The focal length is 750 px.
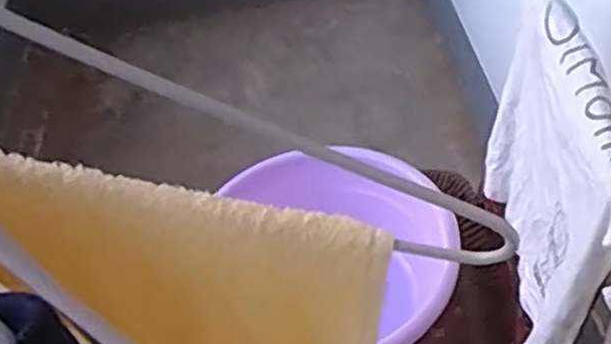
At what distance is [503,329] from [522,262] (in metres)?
0.153

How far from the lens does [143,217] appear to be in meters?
0.322

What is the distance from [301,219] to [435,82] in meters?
1.886

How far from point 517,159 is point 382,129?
1.099 m

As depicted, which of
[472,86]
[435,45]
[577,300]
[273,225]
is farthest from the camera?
[435,45]

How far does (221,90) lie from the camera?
246.7cm

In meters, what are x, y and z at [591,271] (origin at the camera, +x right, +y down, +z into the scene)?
(0.282, 0.099, 0.729)

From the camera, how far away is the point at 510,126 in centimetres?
100.3

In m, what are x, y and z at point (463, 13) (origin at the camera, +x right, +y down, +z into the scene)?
(0.506, -0.506, 2.336)

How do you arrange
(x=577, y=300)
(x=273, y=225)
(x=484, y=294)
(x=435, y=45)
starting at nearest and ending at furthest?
(x=273, y=225) < (x=577, y=300) < (x=484, y=294) < (x=435, y=45)

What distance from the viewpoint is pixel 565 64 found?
81.9 cm

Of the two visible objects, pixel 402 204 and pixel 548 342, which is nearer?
pixel 548 342

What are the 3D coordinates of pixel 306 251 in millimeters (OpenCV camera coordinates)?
(1, 32, 311)

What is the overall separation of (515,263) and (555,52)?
0.301 m

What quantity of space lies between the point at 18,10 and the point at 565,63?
6.652ft

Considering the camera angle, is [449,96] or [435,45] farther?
[435,45]

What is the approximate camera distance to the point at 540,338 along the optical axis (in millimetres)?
837

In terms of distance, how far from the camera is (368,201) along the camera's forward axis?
1015mm

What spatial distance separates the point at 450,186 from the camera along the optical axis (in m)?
1.210

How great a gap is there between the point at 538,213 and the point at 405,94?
1.262 meters

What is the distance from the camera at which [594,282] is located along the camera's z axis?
73.9 centimetres

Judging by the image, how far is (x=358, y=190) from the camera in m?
1.043

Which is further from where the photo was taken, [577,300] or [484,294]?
[484,294]
